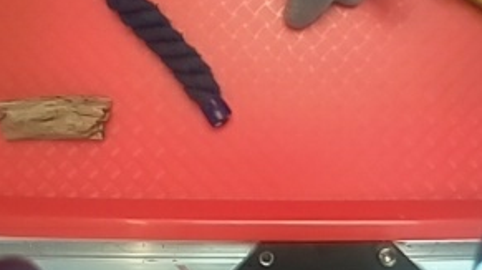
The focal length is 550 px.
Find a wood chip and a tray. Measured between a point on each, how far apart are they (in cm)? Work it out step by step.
Wood chip: pixel (48, 118), depth ≈ 26.4 cm
Tray: pixel (471, 111), depth ≈ 28.1 cm
Gap across the image ≈ 21.2 cm
Depth gap = 28.1 − 26.4 = 1.7 cm
Straight-line distance = √(gap across the image² + depth gap²) = √(21.2² + 1.7²) = 21.3 cm
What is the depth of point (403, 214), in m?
0.27
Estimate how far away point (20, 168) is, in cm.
27.8
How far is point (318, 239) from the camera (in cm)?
26.5
